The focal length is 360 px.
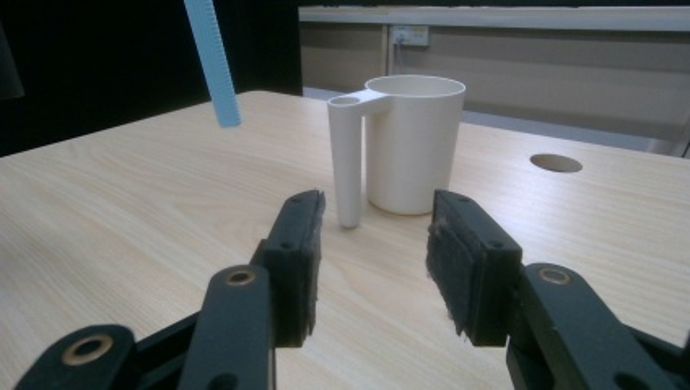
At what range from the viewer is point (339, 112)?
0.224 m

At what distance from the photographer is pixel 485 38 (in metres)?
1.461

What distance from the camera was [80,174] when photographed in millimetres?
371

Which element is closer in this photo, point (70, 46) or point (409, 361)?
point (409, 361)

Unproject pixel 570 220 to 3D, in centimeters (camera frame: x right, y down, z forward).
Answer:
(18.1, 2.1, 28.1)

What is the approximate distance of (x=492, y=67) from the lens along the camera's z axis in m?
1.505

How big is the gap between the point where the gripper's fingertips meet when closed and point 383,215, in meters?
0.183

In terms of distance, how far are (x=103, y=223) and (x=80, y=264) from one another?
0.053 m

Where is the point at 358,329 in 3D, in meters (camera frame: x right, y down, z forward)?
(0.008, 0.074, 0.194)

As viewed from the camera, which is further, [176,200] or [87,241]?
[176,200]

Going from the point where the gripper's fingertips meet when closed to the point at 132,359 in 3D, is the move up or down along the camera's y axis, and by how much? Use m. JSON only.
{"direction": "down", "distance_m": 0.019}

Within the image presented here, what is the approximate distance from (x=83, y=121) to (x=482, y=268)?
0.920m

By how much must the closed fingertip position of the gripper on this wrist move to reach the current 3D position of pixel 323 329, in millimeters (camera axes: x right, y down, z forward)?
(-21, 68, 83)

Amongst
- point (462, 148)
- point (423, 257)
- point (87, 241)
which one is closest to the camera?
point (423, 257)

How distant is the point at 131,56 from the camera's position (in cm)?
78.9

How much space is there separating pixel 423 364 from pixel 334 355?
0.045 m

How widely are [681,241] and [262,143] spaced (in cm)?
40.4

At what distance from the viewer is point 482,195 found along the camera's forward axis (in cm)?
31.7

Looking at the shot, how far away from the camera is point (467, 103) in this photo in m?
1.629

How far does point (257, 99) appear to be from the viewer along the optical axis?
617mm

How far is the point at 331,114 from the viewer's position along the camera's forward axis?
0.750 ft

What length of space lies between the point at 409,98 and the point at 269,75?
105.3cm

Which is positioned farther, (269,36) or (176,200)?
(269,36)

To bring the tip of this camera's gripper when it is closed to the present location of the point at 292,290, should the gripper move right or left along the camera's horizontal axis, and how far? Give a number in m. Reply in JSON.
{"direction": "left", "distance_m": 0.020}

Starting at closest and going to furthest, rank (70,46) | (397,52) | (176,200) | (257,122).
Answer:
(176,200) < (257,122) < (70,46) < (397,52)

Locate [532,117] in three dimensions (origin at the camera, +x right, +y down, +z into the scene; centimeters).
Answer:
(81.5, -33.2, 152.1)

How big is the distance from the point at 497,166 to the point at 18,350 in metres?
0.396
